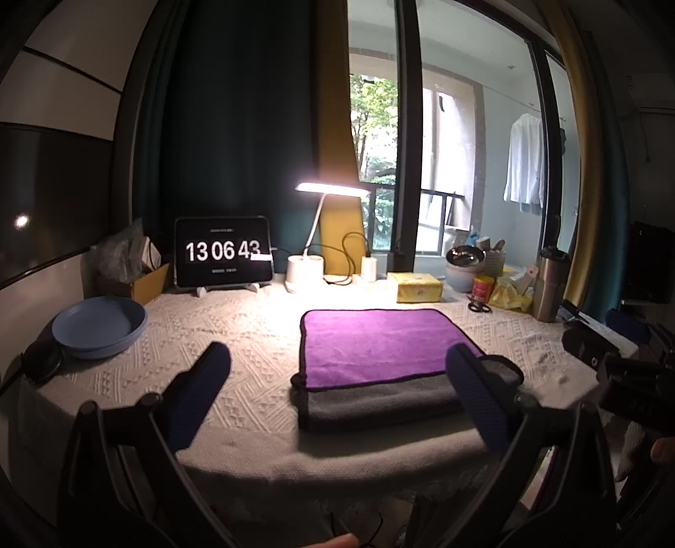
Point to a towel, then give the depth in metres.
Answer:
(371, 346), 0.398 metres

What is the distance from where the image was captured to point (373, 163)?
236.9 centimetres

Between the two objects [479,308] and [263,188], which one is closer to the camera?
[479,308]

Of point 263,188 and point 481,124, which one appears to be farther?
point 481,124

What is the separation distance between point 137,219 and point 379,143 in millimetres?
2421

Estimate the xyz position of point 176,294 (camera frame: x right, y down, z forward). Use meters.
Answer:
(-0.376, 0.051, 0.526)

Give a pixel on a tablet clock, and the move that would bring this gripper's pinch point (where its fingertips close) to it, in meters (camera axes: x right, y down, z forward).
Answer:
[223,253], offset (-0.274, -0.082, 0.460)

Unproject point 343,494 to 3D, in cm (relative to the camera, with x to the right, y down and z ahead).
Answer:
(0.7, 19.3, 16.3)

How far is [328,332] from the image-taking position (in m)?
0.435

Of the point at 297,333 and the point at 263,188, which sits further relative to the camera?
the point at 263,188

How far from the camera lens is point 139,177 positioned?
49.3 centimetres

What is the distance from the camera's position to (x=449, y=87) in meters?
1.987

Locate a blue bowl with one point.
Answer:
(99, 325)

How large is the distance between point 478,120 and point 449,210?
41.47 inches

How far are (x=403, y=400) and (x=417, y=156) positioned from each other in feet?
2.503

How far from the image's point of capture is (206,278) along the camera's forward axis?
0.557 m

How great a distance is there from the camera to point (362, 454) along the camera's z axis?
0.202 m

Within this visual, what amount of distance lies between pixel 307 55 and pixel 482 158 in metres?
2.295

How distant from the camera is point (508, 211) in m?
2.238

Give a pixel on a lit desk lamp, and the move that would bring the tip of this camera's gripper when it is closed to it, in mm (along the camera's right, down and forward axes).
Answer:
(306, 269), offset (-73, -41, 513)

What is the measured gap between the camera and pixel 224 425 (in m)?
0.217
